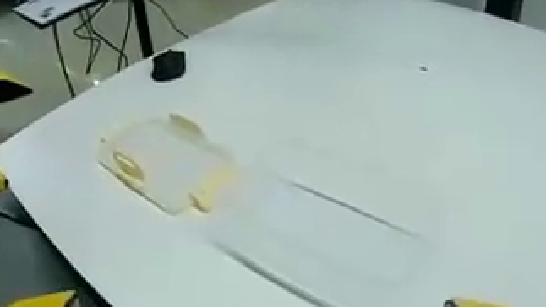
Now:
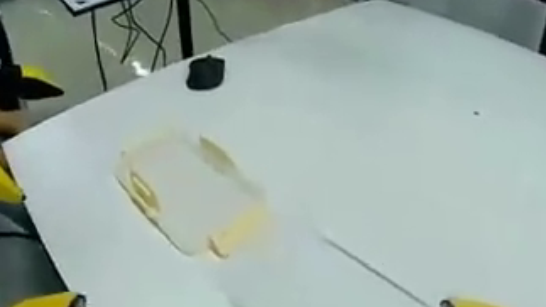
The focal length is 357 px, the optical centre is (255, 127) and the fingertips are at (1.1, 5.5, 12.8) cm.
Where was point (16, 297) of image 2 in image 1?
[12, 295]
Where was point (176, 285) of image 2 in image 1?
[166, 242]
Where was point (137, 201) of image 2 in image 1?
[122, 177]
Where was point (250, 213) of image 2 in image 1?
[222, 171]
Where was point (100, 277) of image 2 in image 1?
[97, 248]
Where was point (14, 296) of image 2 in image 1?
[11, 291]
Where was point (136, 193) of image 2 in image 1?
[120, 169]
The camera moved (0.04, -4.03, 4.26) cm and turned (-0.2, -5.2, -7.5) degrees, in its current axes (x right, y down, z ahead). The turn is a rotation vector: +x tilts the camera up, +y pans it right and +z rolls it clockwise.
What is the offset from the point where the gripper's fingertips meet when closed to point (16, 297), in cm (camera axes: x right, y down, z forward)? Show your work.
Same point in image 1: (12, 295)
Lens distortion: too large to triangulate
Depth by eye ≈ 23.4 cm
Right of the camera ≈ -21.0 cm
Down from the camera ≈ 15.0 cm
Offset = (right, down, depth) − fingertips = (-21.0, 15.0, 23.4) − (1.1, 5.5, 12.8) = (-22.1, 9.5, 10.6) cm
Between the fingers? no
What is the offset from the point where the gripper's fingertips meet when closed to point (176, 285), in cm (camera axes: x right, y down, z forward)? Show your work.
Same point in image 1: (166, 242)
Lens distortion: too large to triangulate
Depth by eye ≈ 28.1 cm
Right of the camera ≈ -6.8 cm
Down from the camera ≈ 13.7 cm
Offset = (right, down, depth) − fingertips = (-6.8, 13.7, 28.1) − (1.1, 5.5, 12.8) = (-7.9, 8.2, 15.3) cm
Between the fingers? no
